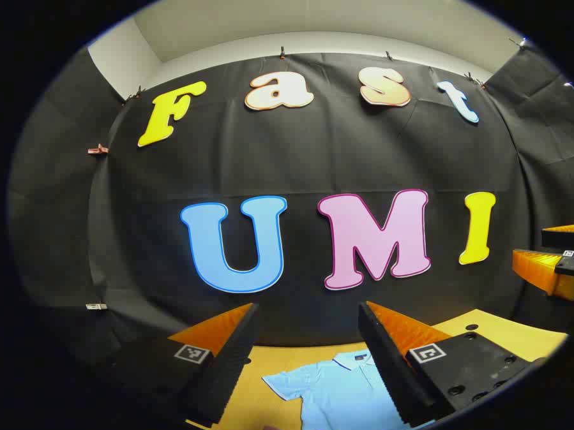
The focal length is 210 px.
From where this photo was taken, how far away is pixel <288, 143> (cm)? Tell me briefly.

Measured from the camera, pixel <288, 143> is 60.1cm away.

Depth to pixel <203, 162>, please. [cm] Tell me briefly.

From the lens, pixel <203, 162> is about 60.7cm away.

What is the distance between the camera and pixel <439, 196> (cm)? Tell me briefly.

The z-distance from the camera to pixel <439, 196> is 53.4cm.

